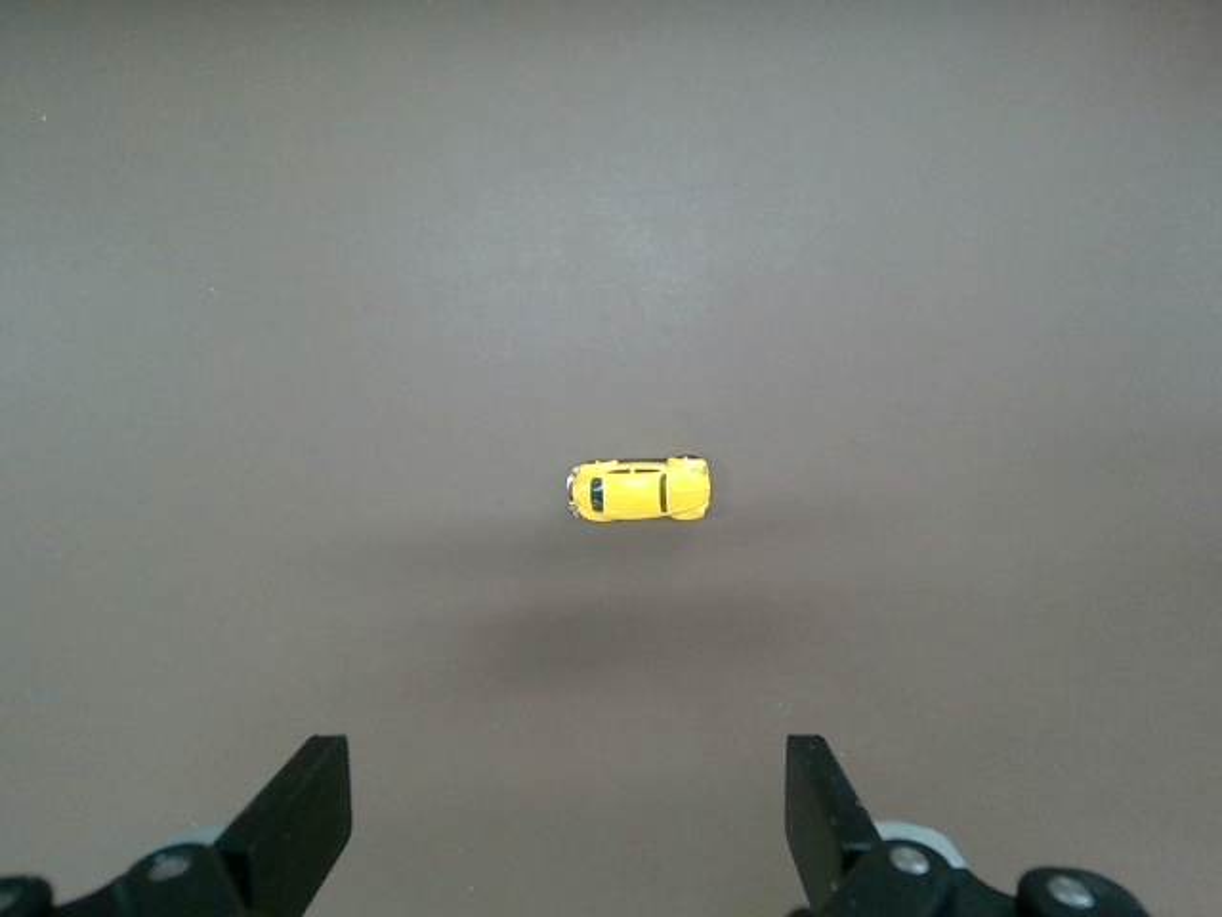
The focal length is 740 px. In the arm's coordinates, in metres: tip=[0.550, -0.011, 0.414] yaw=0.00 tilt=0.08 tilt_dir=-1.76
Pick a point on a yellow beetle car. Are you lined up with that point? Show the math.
Yellow beetle car: at (608, 488)
Where the gripper would land: (612, 455)
Gap right in the picture ≈ -0.002 m
Gap up in the picture ≈ -0.020 m
Picture right, in the arm's axes = (cos(yaw), sin(yaw)) = (cos(0.00), sin(0.00)) = (1.000, 0.000)
Picture up, in the arm's axes = (-sin(yaw), cos(yaw)) = (0.000, 1.000)
Move = gap right × picture right + gap up × picture up = -0.002 × (1.000, 0.000) + (-0.020) × (0.000, 1.000) = (-0.002, -0.020) m
Target = tip + move = (0.550, -0.011) + (-0.002, -0.020) = (0.548, -0.031) m
Distance to move = √((-0.002)² + (-0.020)²) = 0.02010 m
Lined up (within 0.02 m)? 0.02010 ≥ 0.02, so no
